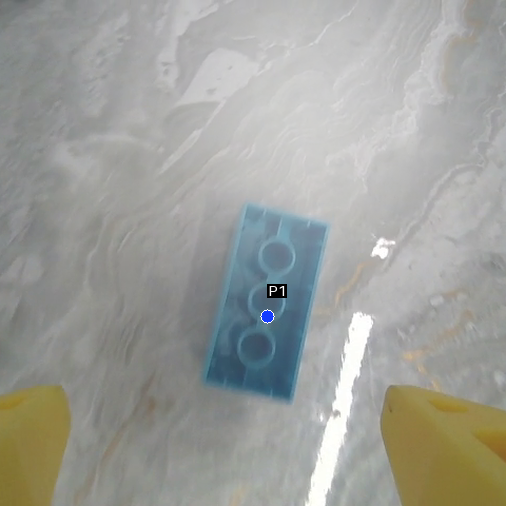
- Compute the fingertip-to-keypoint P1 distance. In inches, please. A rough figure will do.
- About 2 in.
